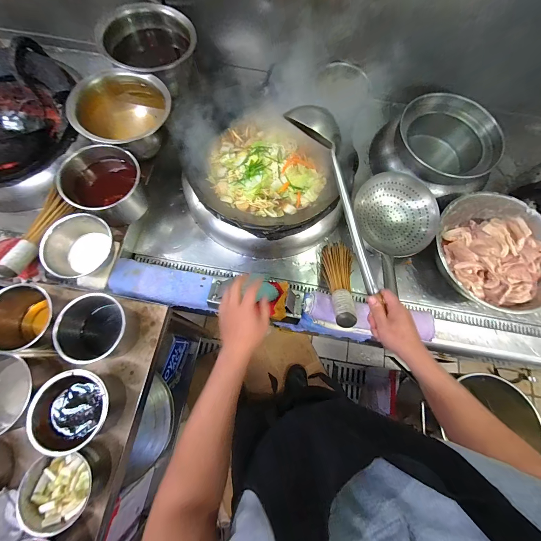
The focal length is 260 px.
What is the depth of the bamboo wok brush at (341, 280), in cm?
70.6
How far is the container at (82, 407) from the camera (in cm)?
60.9
